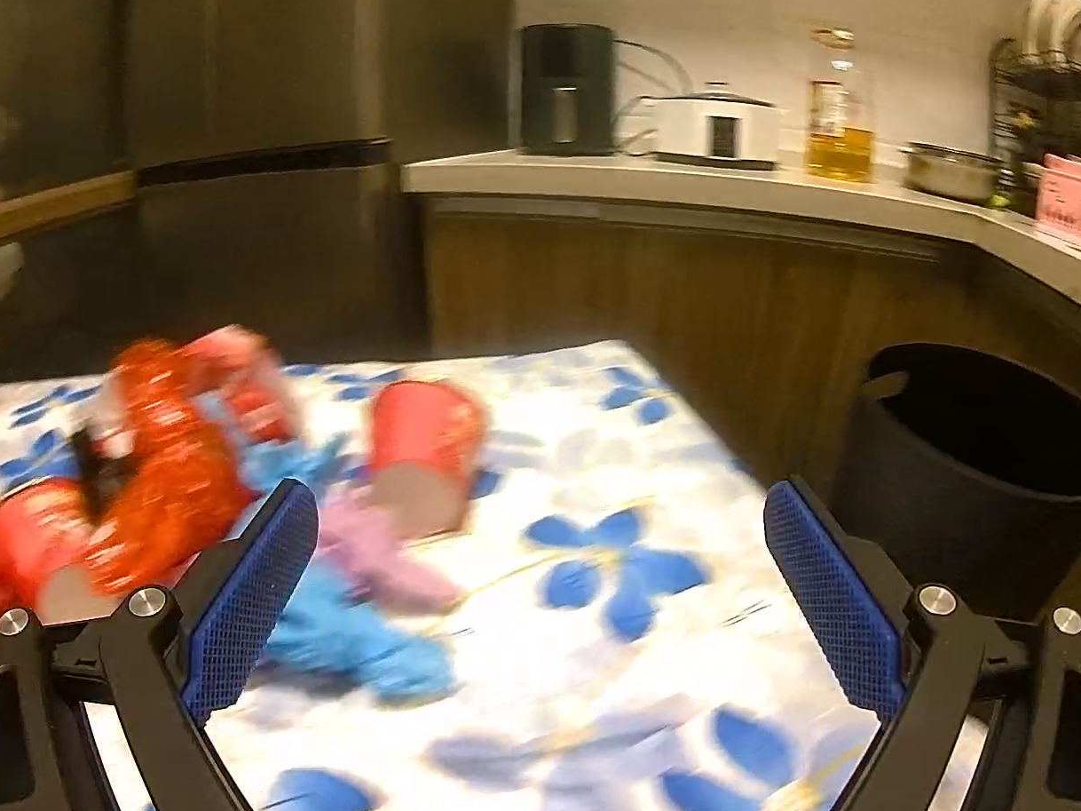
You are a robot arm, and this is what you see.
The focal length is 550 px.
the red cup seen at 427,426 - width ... 5.8 cm
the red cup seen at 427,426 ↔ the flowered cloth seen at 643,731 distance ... 19.1 cm
